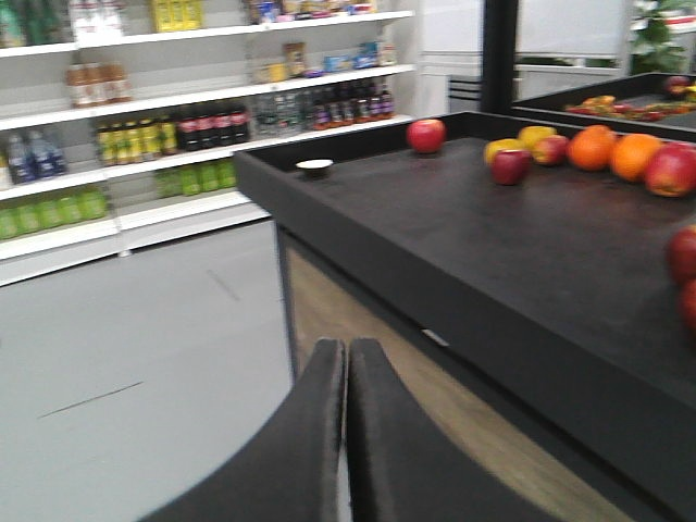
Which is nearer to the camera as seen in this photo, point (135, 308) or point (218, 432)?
point (218, 432)

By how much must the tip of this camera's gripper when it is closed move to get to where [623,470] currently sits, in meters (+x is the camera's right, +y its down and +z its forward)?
(0.235, 0.161, 0.337)

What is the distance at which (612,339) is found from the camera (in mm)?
591

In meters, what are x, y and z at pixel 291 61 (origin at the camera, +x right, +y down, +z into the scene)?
(-0.318, -1.097, 3.232)

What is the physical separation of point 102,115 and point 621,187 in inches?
102.89

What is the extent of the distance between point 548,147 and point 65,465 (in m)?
1.466

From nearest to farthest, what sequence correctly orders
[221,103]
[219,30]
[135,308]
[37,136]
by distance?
[135,308], [37,136], [219,30], [221,103]

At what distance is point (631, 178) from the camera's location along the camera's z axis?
106.9cm

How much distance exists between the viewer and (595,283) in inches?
27.96

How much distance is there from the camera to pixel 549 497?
0.656 metres

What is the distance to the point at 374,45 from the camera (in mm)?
3435

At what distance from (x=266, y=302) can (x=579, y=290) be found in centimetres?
164.6

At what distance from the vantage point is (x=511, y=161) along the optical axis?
1.097 meters

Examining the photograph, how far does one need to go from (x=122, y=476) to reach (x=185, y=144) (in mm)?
1989

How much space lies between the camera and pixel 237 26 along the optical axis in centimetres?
288.5

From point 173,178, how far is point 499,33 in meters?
2.187

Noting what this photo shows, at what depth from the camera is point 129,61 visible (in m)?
2.901

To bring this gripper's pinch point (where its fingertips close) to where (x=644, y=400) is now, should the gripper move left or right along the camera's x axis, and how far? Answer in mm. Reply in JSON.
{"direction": "right", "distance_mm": 232}

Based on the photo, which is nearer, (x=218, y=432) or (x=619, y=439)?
(x=619, y=439)

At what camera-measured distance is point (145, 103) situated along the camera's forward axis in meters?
2.765

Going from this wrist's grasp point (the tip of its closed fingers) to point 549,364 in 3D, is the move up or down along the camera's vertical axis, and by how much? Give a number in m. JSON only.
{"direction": "down", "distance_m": 0.082}

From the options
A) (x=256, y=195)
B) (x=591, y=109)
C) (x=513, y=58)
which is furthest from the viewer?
(x=591, y=109)

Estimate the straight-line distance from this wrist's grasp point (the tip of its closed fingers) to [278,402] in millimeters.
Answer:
1574

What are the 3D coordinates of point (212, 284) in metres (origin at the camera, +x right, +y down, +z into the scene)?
(-0.593, 0.179, 2.412)

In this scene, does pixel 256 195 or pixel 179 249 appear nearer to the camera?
pixel 256 195

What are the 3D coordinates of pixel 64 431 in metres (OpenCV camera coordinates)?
(-0.812, 0.542, 1.578)

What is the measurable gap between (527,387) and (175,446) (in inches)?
47.84
